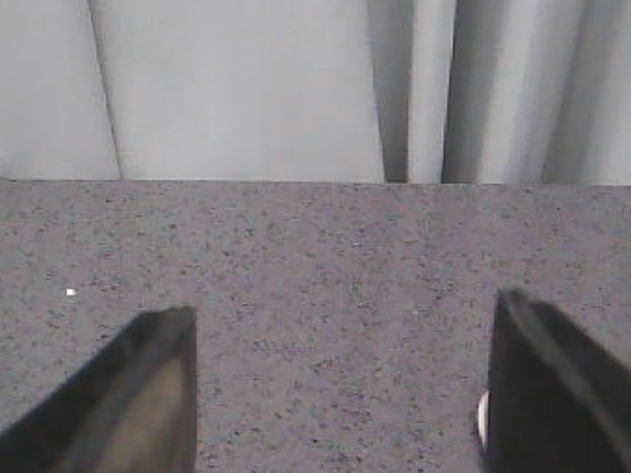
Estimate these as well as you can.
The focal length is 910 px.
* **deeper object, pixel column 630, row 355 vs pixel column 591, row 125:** pixel column 591, row 125
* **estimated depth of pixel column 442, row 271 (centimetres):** 58.6
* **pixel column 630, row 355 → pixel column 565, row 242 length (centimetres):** 10.8
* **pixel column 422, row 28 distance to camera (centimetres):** 60.2
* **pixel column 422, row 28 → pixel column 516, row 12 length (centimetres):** 6.7
